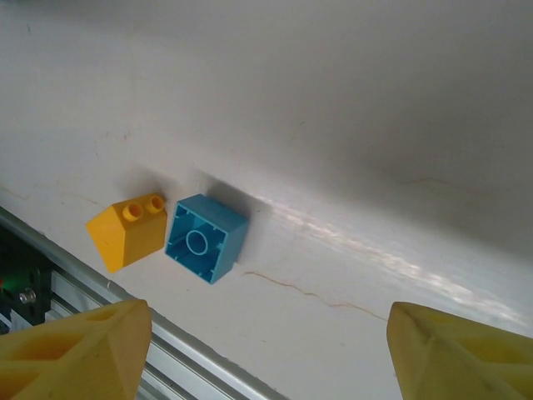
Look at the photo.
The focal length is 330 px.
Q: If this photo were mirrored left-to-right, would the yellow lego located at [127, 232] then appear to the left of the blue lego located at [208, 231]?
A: no
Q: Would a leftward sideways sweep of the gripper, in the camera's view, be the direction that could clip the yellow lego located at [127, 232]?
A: yes
